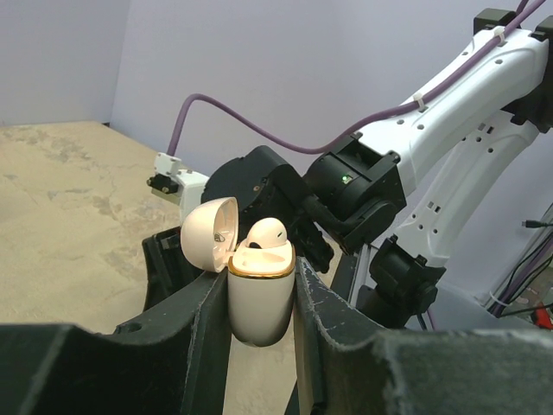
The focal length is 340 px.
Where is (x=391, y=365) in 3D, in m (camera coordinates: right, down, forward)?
(0.010, 0.014, 0.031)

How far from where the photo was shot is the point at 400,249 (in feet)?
1.439

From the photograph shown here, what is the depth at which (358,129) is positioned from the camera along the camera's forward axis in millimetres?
316

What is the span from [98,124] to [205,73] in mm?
307

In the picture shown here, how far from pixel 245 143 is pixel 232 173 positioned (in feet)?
1.869

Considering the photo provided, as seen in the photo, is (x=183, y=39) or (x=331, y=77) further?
(x=183, y=39)

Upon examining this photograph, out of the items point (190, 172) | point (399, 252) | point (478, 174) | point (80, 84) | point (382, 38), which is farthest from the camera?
point (80, 84)

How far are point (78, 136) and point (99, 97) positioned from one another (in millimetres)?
158

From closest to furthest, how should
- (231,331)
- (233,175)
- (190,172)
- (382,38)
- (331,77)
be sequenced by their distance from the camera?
(231,331) → (233,175) → (190,172) → (382,38) → (331,77)

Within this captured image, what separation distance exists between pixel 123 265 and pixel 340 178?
0.322m

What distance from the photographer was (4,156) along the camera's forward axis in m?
0.561

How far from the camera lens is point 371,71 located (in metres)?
0.670

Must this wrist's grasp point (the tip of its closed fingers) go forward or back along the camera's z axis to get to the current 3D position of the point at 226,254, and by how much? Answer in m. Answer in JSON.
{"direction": "back", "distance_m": 0.027}

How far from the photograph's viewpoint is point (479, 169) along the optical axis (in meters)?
0.380

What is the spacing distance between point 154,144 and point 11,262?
1.817 feet

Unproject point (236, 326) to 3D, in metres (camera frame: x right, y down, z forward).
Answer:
(-0.015, 0.039, 0.112)

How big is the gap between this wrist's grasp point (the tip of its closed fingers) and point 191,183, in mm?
181

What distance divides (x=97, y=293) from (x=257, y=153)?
28.1cm

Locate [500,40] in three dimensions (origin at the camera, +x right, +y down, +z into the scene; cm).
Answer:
(19.6, -15.3, 29.9)

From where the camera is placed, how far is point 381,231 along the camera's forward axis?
283mm

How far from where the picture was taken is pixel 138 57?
32.53 inches

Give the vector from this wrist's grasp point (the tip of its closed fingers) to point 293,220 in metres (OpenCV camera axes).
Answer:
(0.017, -0.016, 0.115)

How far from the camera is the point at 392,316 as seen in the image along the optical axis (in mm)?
464

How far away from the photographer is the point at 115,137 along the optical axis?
31.67 inches

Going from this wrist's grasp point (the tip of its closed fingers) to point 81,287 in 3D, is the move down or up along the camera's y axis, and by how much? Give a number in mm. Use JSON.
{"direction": "down", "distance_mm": 65}

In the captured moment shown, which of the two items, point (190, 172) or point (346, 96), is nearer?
point (190, 172)
